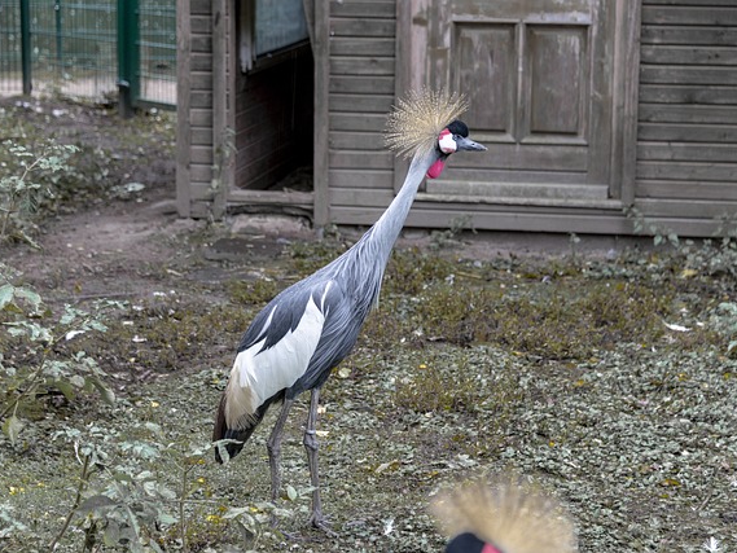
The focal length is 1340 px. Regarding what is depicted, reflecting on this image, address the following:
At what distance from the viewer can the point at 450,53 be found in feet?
32.1

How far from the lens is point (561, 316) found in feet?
26.8

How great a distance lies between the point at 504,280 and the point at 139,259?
257cm

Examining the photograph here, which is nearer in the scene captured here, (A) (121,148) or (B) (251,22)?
(B) (251,22)

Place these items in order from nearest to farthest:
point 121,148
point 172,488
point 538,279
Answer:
point 172,488
point 538,279
point 121,148

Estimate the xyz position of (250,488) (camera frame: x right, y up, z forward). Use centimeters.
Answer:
(-52, -93, 588)

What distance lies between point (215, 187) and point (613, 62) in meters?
3.07

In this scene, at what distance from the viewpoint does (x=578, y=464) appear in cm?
620

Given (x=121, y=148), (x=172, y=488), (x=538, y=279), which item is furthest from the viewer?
(x=121, y=148)

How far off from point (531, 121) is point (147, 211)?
3207 millimetres

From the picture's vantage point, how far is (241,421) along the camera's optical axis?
5460mm

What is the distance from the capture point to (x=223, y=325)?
7882mm

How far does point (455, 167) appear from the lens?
33.1ft

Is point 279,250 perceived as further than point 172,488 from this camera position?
Yes

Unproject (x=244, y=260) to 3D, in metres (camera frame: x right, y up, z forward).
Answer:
(-0.88, 0.11, 9.51)

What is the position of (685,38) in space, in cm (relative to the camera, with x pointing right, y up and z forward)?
(227, 171, 963)

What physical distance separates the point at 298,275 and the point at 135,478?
468 cm

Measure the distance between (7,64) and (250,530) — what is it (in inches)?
499

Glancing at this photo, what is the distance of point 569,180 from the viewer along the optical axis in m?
9.96

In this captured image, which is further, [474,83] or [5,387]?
[474,83]

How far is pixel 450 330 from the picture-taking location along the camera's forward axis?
7880 mm

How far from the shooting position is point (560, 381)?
726 centimetres

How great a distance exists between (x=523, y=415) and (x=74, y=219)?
5.08 meters
